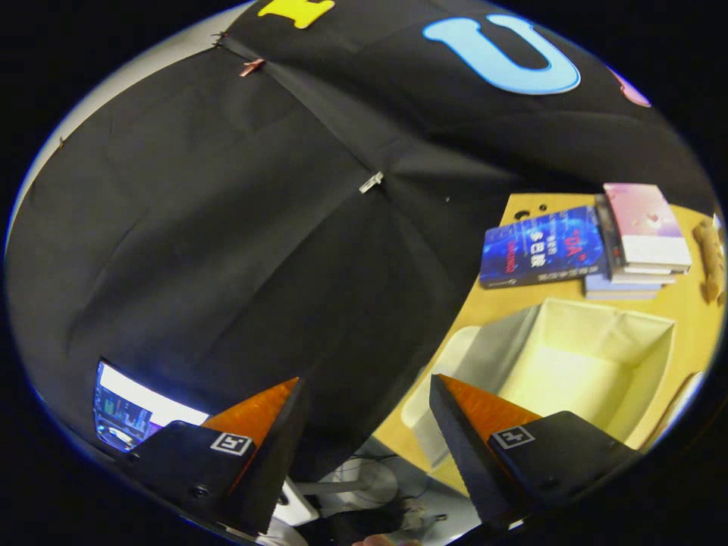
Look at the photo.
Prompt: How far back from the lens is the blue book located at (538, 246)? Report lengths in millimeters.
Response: Close to 423 mm.

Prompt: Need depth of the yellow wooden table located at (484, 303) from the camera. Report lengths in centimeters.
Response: The camera is 49.1 cm from the yellow wooden table located at (484, 303).

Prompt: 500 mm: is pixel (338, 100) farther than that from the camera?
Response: Yep.

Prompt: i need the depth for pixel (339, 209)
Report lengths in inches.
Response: It's about 30.7 in away.

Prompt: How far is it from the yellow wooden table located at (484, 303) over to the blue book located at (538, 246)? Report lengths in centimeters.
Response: Approximately 18.4 cm.

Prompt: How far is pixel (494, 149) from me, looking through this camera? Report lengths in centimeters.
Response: The camera is 58.0 cm from pixel (494, 149).

